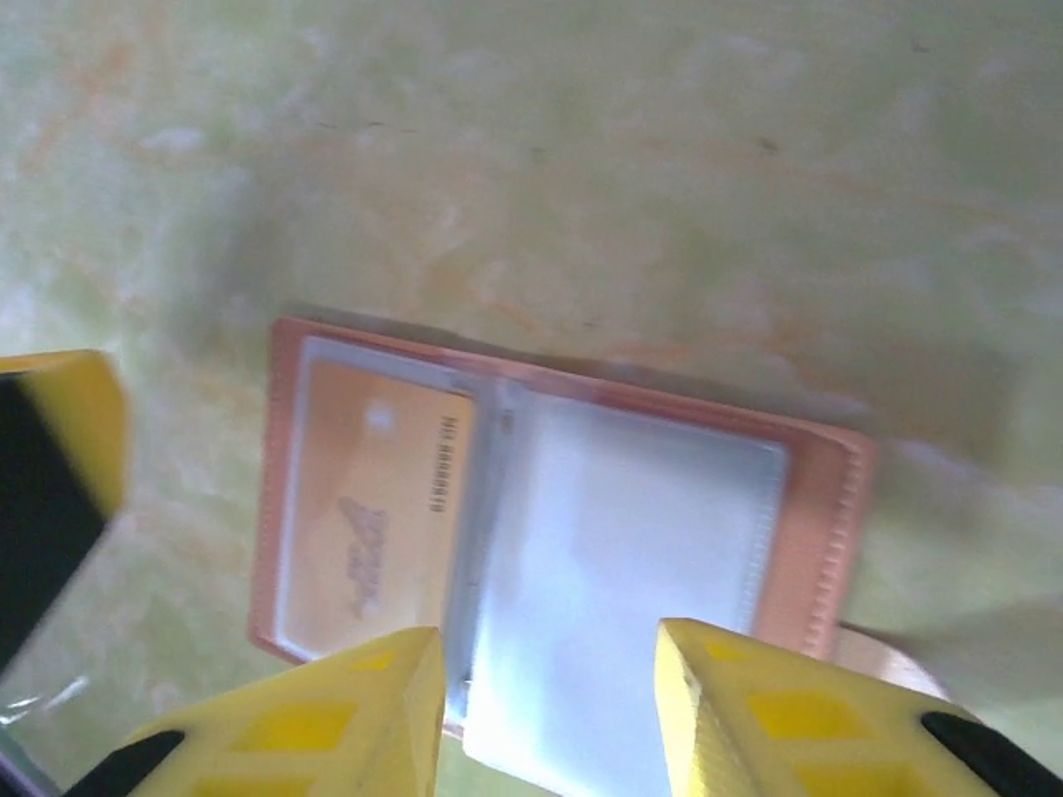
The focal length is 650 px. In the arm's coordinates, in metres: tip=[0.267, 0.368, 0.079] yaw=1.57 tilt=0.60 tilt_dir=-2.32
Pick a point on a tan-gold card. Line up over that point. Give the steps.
Tan-gold card: pixel (374, 500)
Spot straight below the gripper: (663, 549)
Offset right in the picture ≈ -0.077 m
Offset up in the picture ≈ 0.007 m
Picture right, in the arm's axes = (cos(yaw), sin(yaw)) = (cos(1.57), sin(1.57)) = (0.001, 1.000)
Picture up, in the arm's axes = (-sin(yaw), cos(yaw)) = (-1.000, 0.001)
Move = offset right × picture right + offset up × picture up = -0.077 × (0.001, 1.000) + 0.007 × (-1.000, 0.001) = (-0.007, -0.077) m
New position = tip + move = (0.267, 0.368) + (-0.007, -0.077) = (0.260, 0.291) m
Length of the move = √((-0.007)² + (-0.077)²) = 0.077 m
Lined up to begin with (within 0.02 m)? 0.077 ≥ 0.02, so no
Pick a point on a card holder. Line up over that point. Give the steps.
Card holder: pixel (550, 532)
Spot straight below the gripper: (663, 549)
Offset right in the picture ≈ -0.026 m
Offset up in the picture ≈ 0.002 m
Picture right, in the arm's axes = (cos(yaw), sin(yaw)) = (cos(1.57), sin(1.57)) = (0.001, 1.000)
Picture up, in the arm's axes = (-sin(yaw), cos(yaw)) = (-1.000, 0.001)
Move = offset right × picture right + offset up × picture up = -0.026 × (0.001, 1.000) + 0.002 × (-1.000, 0.001) = (-0.002, -0.026) m
New position = tip + move = (0.267, 0.368) + (-0.002, -0.026) = (0.265, 0.342) m
Length of the move = √((-0.002)² + (-0.026)²) = 0.026 m
Lined up to begin with (within 0.02 m)? 0.026 ≥ 0.02, so no
